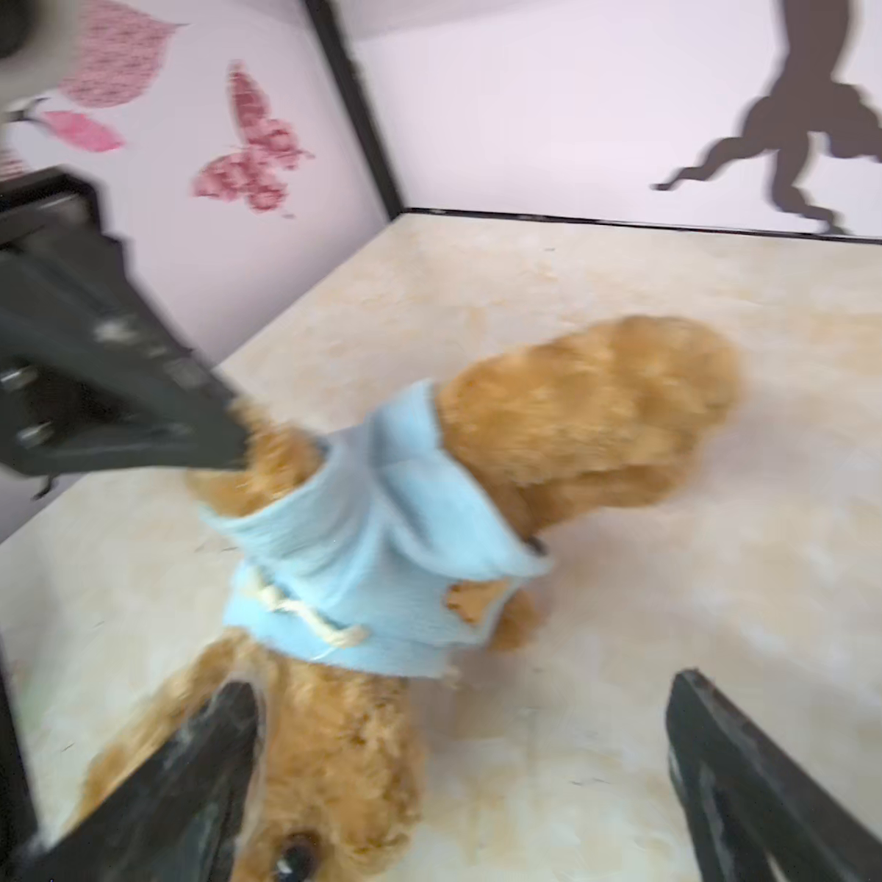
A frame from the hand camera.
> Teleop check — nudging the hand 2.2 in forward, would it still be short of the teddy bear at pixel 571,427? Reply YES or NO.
YES
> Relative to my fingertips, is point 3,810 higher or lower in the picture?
lower
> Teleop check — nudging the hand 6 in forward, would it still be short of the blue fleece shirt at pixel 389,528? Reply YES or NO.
NO
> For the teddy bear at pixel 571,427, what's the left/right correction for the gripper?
right by 48 mm
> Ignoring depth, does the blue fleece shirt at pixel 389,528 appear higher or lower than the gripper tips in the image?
higher
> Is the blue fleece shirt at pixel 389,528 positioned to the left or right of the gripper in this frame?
left
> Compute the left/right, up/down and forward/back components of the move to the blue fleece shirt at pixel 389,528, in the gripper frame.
left by 24 mm, down by 30 mm, forward by 86 mm
